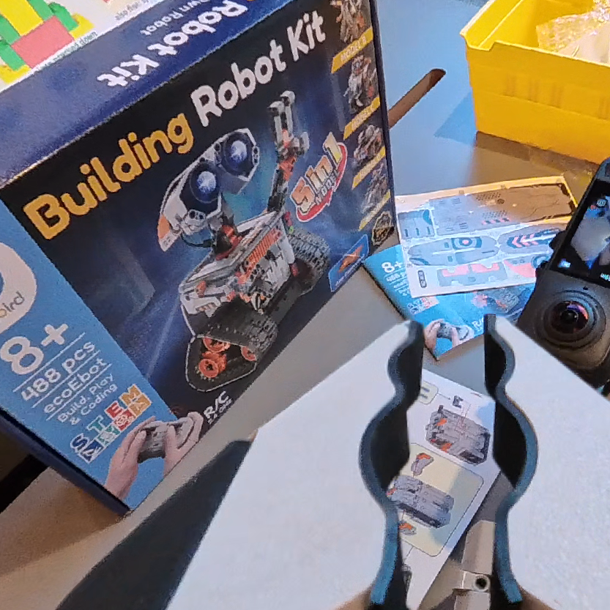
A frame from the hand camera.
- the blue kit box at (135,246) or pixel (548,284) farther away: The blue kit box at (135,246)
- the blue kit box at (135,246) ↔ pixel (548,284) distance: 0.210 meters
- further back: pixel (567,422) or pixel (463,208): Pixel (463,208)
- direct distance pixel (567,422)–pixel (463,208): 0.479 meters
